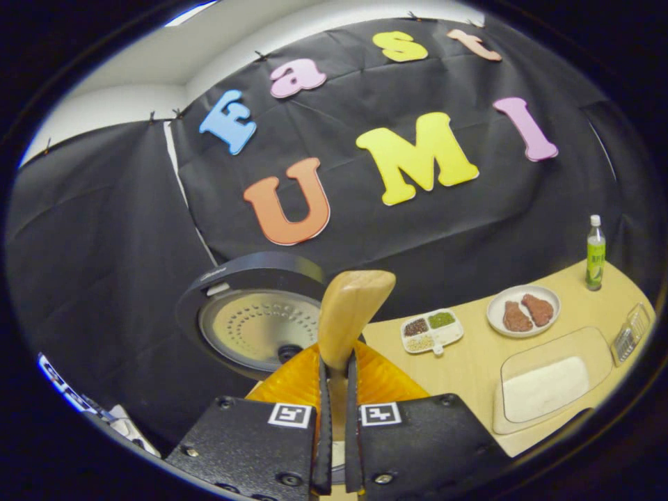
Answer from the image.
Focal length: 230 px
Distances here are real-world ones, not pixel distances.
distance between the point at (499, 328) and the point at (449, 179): 0.548 metres
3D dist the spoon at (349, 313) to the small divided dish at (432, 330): 0.532 metres
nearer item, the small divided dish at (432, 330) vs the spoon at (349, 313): the spoon
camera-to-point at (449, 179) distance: 0.649 metres
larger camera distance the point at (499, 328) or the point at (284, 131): the point at (284, 131)
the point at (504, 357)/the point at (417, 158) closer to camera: the point at (504, 357)
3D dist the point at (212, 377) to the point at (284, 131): 1.258 metres
